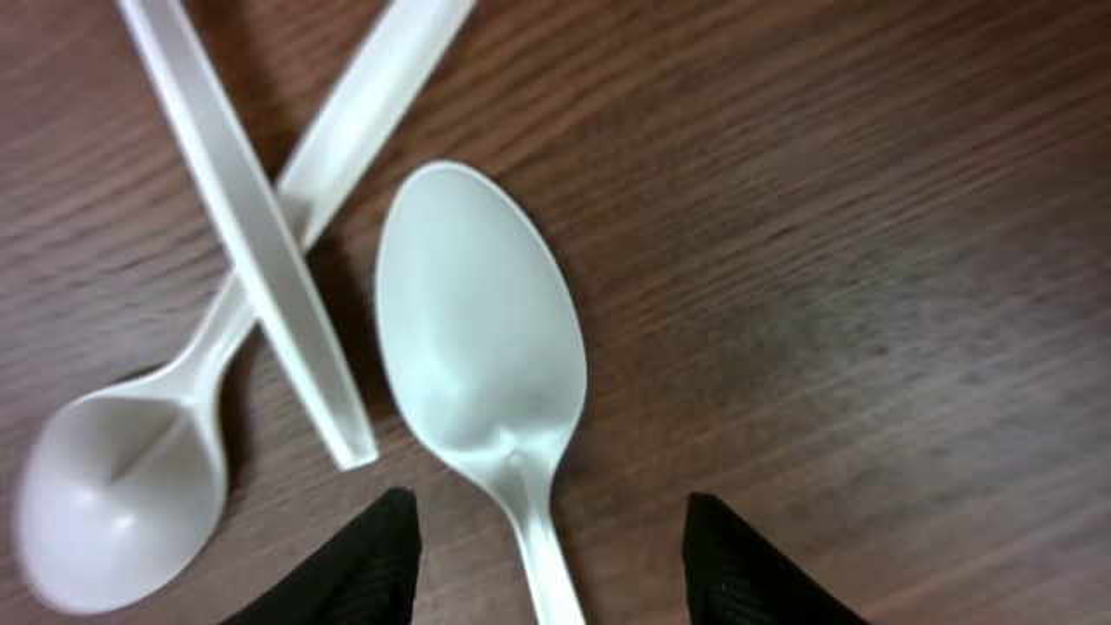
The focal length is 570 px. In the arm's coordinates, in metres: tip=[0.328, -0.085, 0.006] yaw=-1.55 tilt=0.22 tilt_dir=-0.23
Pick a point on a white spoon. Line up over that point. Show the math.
White spoon: pixel (479, 337)
Going straight down, the gripper lands at: (544, 464)
Error right in the picture ≈ -0.012 m
Error up in the picture ≈ 0.026 m
Picture right, in the arm's axes = (cos(yaw), sin(yaw)) = (cos(-1.55), sin(-1.55)) = (0.021, -1.000)
Picture up, in the arm's axes = (-sin(yaw), cos(yaw)) = (1.000, 0.021)
Move = error right × picture right + error up × picture up = -0.012 × (0.021, -1.000) + 0.026 × (1.000, 0.021) = (0.026, 0.013) m
Target = tip + move = (0.328, -0.085) + (0.026, 0.013) = (0.354, -0.072) m
Length of the move = √(0.026² + 0.013²) = 0.029 m
Lined up to begin with (within 0.02 m)? 0.029 ≥ 0.02, so no
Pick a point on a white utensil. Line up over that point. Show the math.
White utensil: pixel (125, 474)
Going straight down, the gripper lands at: (544, 464)
Error right in the picture ≈ -0.083 m
Error up in the picture ≈ -0.002 m
Picture right, in the arm's axes = (cos(yaw), sin(yaw)) = (cos(-1.55), sin(-1.55)) = (0.021, -1.000)
Picture up, in the arm's axes = (-sin(yaw), cos(yaw)) = (1.000, 0.021)
Move = error right × picture right + error up × picture up = -0.083 × (0.021, -1.000) + (-0.002) × (1.000, 0.021) = (-0.004, 0.083) m
Target = tip + move = (0.328, -0.085) + (-0.004, 0.083) = (0.324, -0.002) m
Length of the move = √((-0.004)² + 0.083²) = 0.083 m
Lined up to begin with (within 0.02 m)? 0.083 ≥ 0.02, so no
